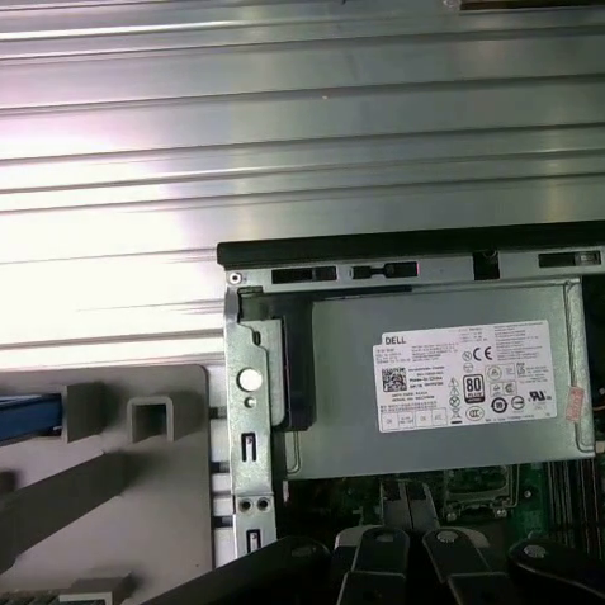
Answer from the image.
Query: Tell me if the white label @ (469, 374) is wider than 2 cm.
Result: Yes.
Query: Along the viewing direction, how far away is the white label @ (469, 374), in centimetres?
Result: 21.7
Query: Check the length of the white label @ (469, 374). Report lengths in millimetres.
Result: 77
